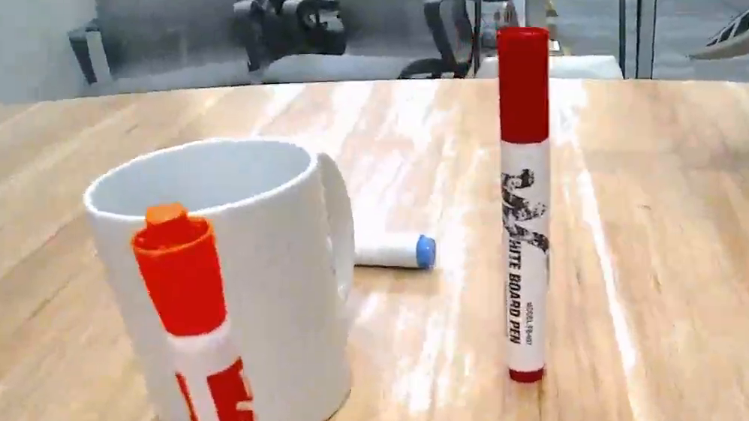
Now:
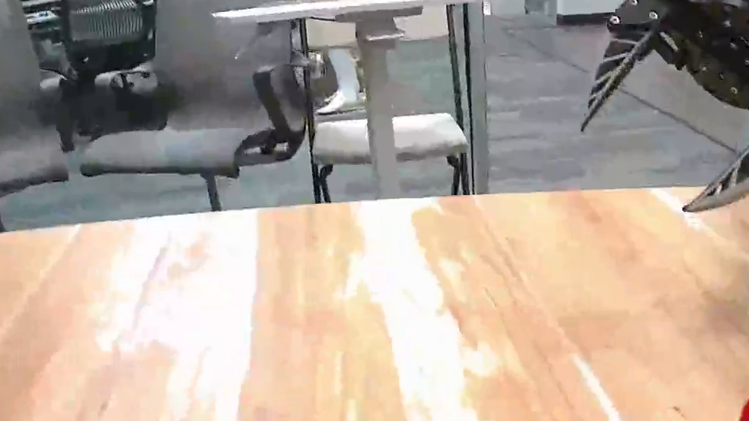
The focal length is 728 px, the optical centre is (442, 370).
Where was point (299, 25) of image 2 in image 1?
out of view
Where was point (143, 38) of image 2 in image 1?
out of view
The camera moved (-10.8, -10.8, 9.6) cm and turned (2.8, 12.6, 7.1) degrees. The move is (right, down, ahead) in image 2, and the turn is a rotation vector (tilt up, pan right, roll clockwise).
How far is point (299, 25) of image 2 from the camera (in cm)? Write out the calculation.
Same point in image 1: out of view, so can't triangulate
Depth by eye ≈ 196.6 cm
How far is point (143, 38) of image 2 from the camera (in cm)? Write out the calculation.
Same point in image 1: out of view, so can't triangulate
Depth by eye ≈ 367.8 cm
